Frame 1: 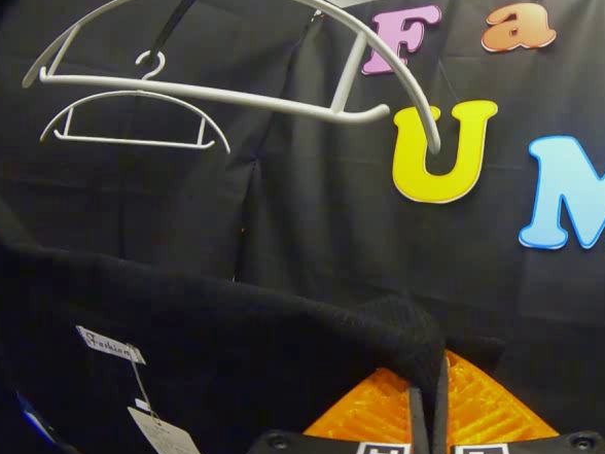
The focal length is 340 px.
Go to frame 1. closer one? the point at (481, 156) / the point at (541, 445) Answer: point at (541, 445)
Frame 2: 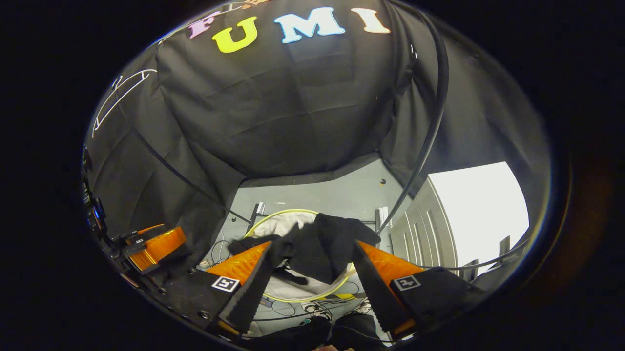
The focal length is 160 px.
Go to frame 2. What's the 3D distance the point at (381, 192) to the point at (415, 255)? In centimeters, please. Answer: 70.0
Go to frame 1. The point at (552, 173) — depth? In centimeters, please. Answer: 54.7
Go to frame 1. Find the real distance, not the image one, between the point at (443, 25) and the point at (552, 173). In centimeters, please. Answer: 66.2
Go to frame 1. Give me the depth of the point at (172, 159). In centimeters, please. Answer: 124.1
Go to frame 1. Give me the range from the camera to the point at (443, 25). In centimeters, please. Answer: 79.4
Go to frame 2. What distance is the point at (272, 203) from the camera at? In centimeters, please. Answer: 123.7
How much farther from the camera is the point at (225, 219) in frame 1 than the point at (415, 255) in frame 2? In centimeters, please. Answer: 70.0
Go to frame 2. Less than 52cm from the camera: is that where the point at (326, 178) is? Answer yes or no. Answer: no
